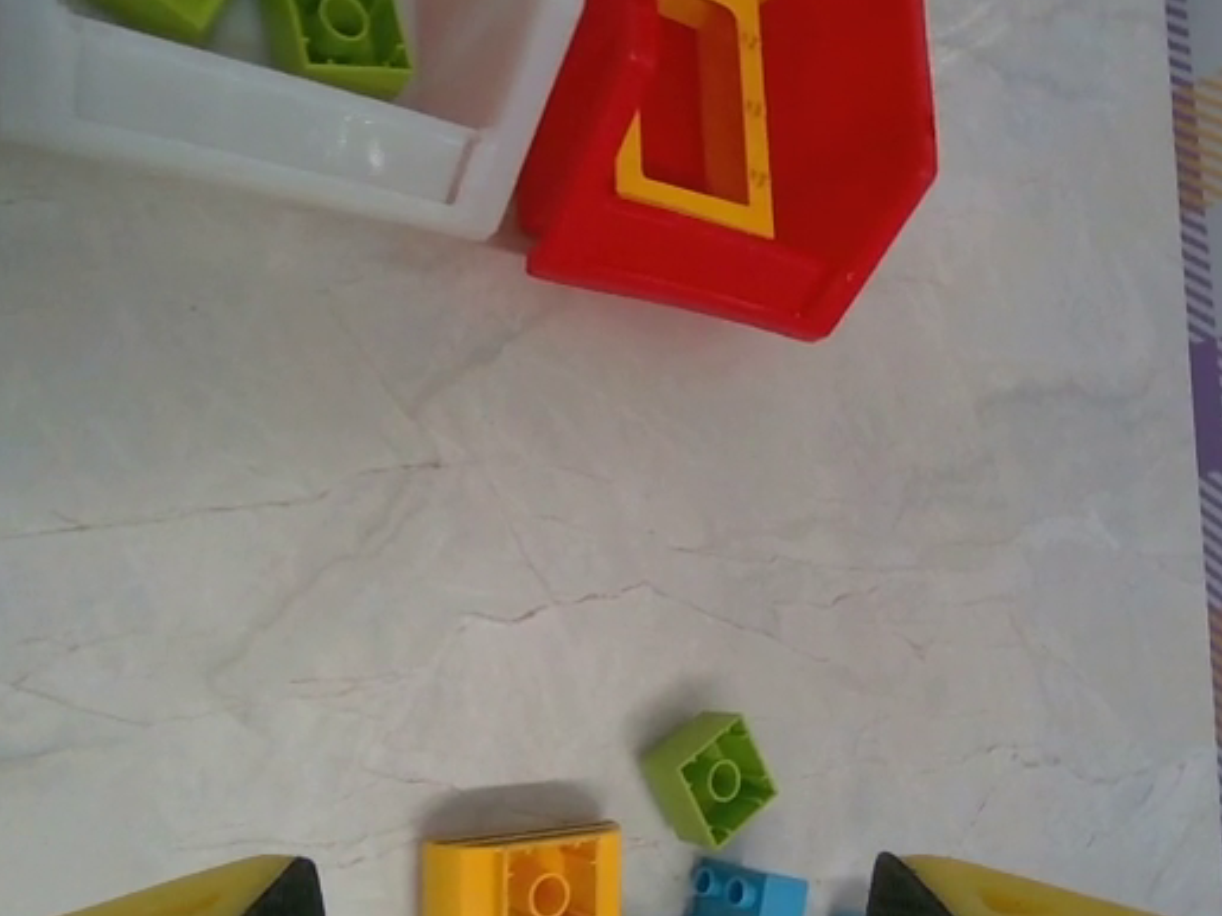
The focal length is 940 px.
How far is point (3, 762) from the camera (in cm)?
21.1
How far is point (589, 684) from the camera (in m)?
0.299
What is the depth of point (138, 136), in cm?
20.7
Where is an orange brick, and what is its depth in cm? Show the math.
Position in the image: (523, 893)
Endpoints: (420, 907), (620, 887)
Size in the image = sqrt((620 - 420)**2 + (907 - 887)**2) = 201 px
Real size ~ 5.9 cm
Depth = focal length * real size / size in the image = 940 * 5.9 / 201 = 27.6 cm
